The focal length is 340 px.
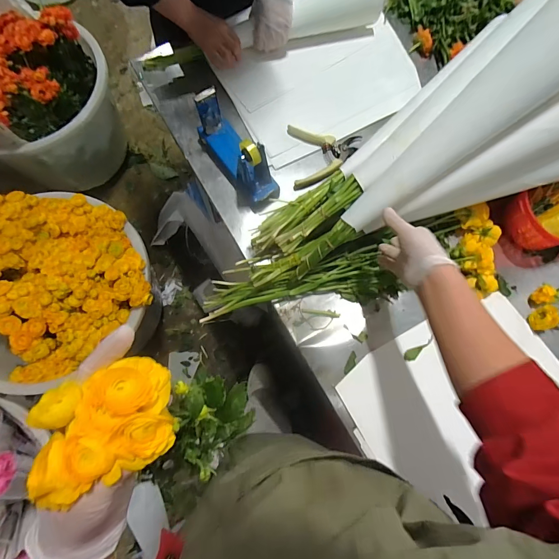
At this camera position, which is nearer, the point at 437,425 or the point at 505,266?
the point at 437,425

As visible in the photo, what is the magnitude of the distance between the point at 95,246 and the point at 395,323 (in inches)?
33.18

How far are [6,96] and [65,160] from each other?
0.800 ft

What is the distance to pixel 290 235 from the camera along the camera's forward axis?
0.599 meters

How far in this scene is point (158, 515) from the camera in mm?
1199

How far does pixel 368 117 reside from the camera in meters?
0.776

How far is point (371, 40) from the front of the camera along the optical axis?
787mm

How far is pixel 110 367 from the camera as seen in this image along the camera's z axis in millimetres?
233

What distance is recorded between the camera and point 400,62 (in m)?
0.777

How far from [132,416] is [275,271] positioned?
0.420 meters

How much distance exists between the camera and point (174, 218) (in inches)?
50.72

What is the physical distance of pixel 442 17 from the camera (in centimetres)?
74.2

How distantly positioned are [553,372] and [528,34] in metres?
0.538

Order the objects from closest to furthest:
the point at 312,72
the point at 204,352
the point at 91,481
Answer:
the point at 91,481, the point at 312,72, the point at 204,352

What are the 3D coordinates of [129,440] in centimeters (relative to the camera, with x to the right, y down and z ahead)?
(-9.5, 10.2, 21.6)

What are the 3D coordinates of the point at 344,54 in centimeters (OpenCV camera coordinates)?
(15.0, -52.1, 79.0)

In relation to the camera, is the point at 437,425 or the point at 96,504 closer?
the point at 96,504

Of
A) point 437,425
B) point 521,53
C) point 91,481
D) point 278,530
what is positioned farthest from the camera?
point 437,425

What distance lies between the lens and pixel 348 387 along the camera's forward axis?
60.5 cm

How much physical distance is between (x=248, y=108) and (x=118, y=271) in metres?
0.549

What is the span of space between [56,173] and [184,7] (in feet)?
3.095

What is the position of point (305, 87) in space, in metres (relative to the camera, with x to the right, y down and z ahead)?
(0.059, -0.441, 0.785)

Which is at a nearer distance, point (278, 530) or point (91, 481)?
point (91, 481)
